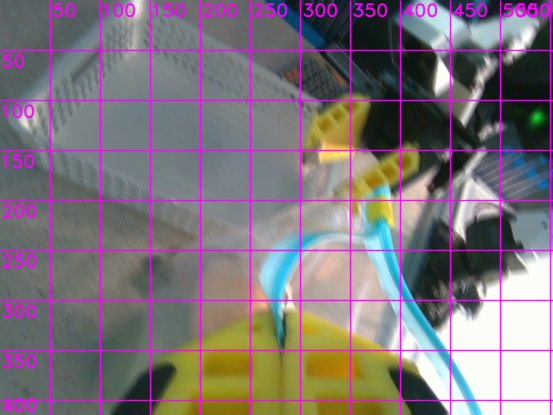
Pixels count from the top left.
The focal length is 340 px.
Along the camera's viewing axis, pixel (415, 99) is 24 cm out.
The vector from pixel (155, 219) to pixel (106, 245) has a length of 6 cm.
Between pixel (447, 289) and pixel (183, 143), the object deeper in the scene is pixel (447, 289).
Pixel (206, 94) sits 52 cm from the camera.
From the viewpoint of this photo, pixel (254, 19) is 65 cm away.
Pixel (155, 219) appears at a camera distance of 40 cm.
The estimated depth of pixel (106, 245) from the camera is 37 cm.
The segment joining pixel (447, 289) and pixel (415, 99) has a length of 44 cm.
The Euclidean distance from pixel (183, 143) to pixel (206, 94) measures 10 cm.
